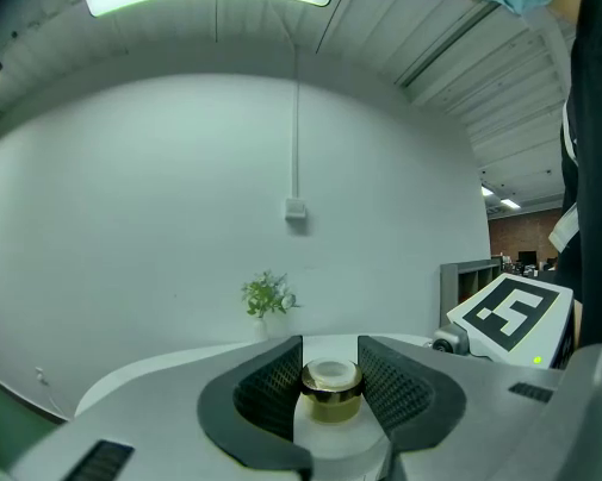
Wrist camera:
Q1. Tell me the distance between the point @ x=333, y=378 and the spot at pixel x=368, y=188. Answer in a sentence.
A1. I'd say 105.1 centimeters.

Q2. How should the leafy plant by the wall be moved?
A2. Hold it by its white vase and keep it upright, without squeezing the leaves.

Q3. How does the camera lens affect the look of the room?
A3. The wide-angle lens makes the wall and ceiling lines look curved.

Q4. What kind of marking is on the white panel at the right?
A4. A black and white square marker

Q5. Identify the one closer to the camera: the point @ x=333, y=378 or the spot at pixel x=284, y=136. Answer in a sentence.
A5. The point @ x=333, y=378 is in front.

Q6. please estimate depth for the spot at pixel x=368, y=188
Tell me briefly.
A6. Estimated at 98.9 centimeters.

